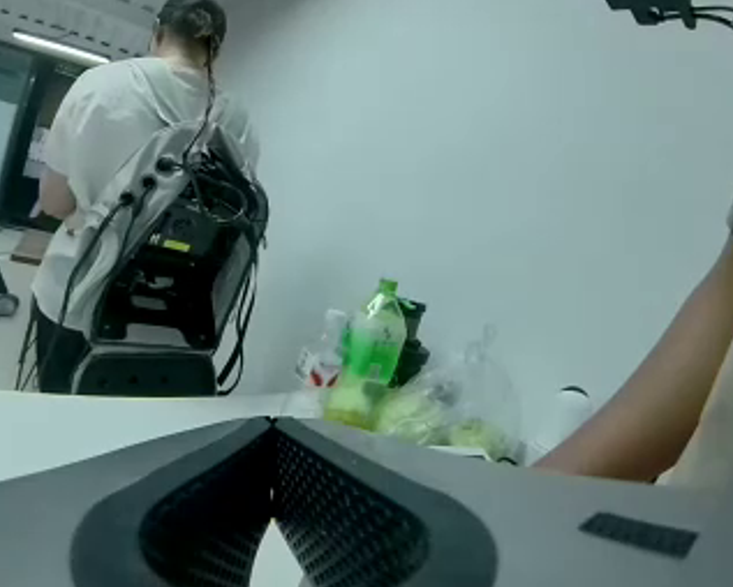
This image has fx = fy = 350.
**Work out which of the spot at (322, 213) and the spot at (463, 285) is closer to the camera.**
spot at (463, 285)

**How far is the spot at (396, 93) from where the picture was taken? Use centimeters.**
110.7

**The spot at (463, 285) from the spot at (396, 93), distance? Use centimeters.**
68.8

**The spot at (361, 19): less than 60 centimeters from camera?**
no

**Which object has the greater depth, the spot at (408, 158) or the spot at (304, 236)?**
spot at (304, 236)

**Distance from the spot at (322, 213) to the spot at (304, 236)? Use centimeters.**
12.5

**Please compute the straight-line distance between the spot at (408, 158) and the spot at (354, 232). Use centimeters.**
29.7

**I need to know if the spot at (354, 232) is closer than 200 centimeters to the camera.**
yes

